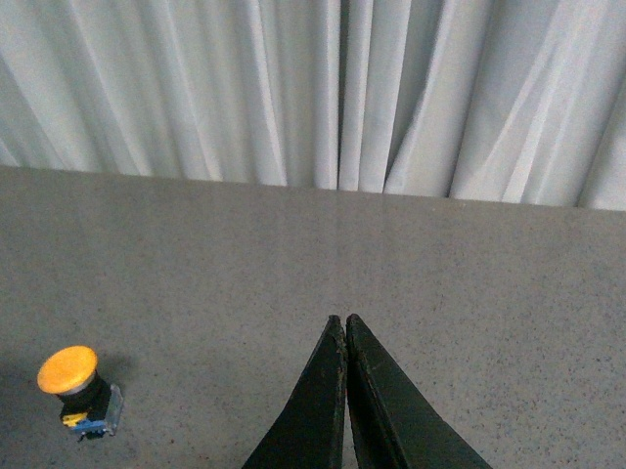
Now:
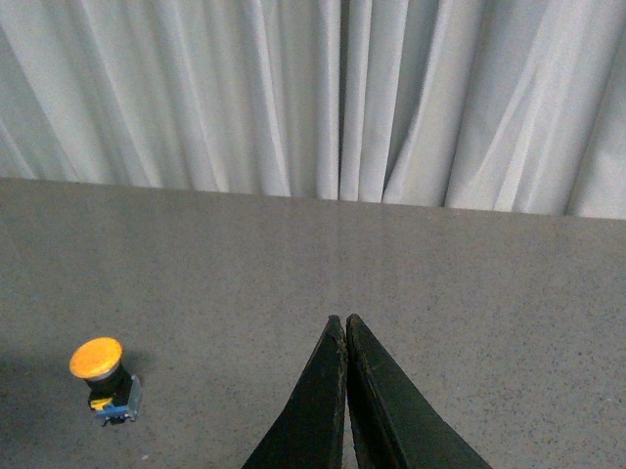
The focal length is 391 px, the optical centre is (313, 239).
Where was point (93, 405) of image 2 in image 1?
[66, 421]
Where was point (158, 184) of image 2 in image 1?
[148, 172]
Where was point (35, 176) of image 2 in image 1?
[18, 163]
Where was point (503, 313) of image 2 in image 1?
[514, 314]
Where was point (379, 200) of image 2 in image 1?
[380, 191]
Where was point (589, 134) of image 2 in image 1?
[606, 121]
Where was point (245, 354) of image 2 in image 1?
[237, 359]
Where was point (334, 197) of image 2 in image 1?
[332, 187]
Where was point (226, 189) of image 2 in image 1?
[219, 177]
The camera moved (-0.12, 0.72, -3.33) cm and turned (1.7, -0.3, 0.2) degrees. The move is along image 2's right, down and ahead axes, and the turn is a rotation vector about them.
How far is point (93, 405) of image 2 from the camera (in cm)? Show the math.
Same point in image 1: (66, 421)
Lens distortion: small
Without the rotation = (66, 421) rotated by (-1.7, 0.3, -0.2) degrees = (66, 436)
Parallax in y = 436 - 405 = 31 px
Pixels from centre = 436 - 239 = 197 px
Depth = (focal length × move down - pixels from centre × move ahead) / parallax = (391 × 0.72 - 197 × (-3.33)) / 31 = (281.52 - (-656.01)) / 31 = 937.53 / 31 = 30.2 cm
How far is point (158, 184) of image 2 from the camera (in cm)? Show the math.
Same point in image 1: (148, 172)
Lens distortion: small
Without the rotation = (148, 172) rotated by (-1.7, 0.3, -0.2) degrees = (151, 185)
Parallax in x = 151 - 158 = -7 px, too small to triangulate
Depth ≈ 76.5 cm
